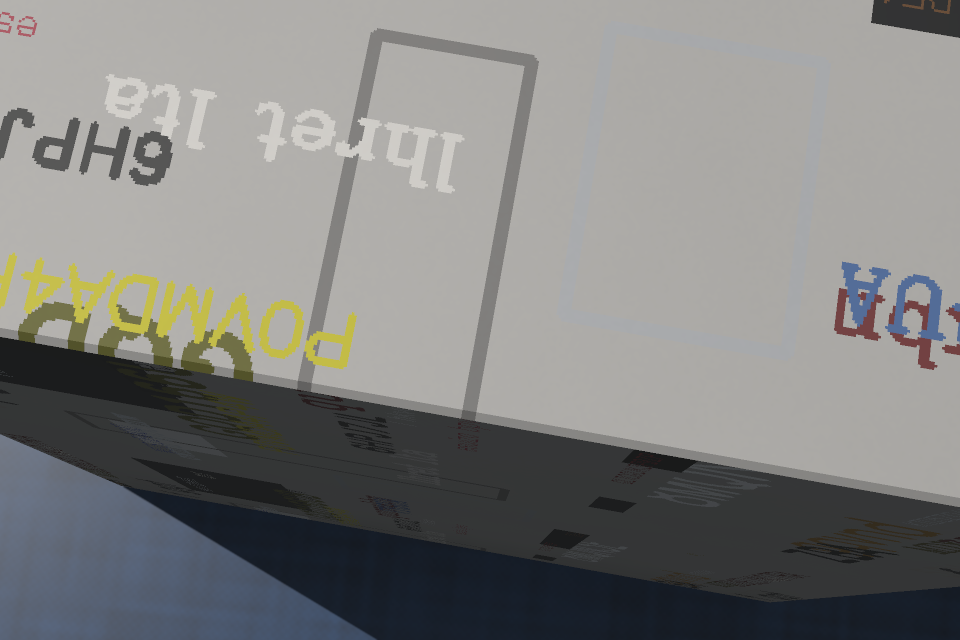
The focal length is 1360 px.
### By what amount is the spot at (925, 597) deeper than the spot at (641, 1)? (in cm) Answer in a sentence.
The depth gap between the spot at (641, 1) and the farther spot at (925, 597) is 20.6 cm.

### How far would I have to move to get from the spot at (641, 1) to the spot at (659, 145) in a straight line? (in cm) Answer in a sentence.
Taking depth into account, the spot at (641, 1) and the spot at (659, 145) are 1.7 cm apart.

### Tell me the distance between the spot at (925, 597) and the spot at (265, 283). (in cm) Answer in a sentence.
Taking depth into account, the spot at (925, 597) and the spot at (265, 283) are 26.6 cm apart.

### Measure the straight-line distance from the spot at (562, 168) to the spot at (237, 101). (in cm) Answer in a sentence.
The distance separating the spot at (562, 168) and the spot at (237, 101) is roughly 3.5 cm.

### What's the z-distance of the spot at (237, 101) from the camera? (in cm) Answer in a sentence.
The z-distance from the camera to the spot at (237, 101) is 14.5 cm.

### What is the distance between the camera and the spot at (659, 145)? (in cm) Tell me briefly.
The spot at (659, 145) is at a depth of 14.5 cm.

